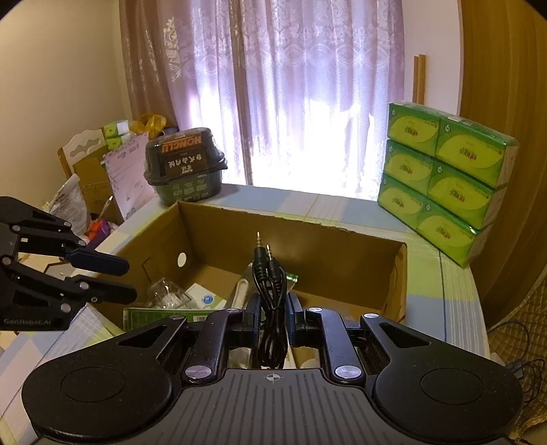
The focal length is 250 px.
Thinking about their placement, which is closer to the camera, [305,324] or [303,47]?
[305,324]

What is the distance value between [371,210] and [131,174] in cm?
113.5

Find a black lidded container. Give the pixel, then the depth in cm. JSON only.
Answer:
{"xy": [185, 164], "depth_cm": 54.8}

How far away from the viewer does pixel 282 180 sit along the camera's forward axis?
1499 mm

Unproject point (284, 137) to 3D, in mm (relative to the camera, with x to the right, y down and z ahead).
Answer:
(62, -539, 1350)

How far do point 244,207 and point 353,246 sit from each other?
13.13 inches

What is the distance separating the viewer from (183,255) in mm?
401

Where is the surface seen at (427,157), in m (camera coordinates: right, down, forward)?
(0.285, -0.142, 0.395)

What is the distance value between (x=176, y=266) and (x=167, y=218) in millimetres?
83

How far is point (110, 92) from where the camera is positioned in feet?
4.406

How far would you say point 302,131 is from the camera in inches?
51.40

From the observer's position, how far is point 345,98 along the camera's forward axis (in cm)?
113.8

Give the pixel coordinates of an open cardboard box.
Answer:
(291, 219)

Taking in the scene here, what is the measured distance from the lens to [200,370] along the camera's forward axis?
0.181ft

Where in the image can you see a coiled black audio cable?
[270, 274]

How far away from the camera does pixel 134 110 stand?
1504mm

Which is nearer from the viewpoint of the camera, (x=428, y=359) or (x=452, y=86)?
(x=428, y=359)

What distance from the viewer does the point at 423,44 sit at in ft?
1.846

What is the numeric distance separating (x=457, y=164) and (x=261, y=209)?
0.414 m

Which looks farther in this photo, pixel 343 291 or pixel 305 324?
pixel 343 291
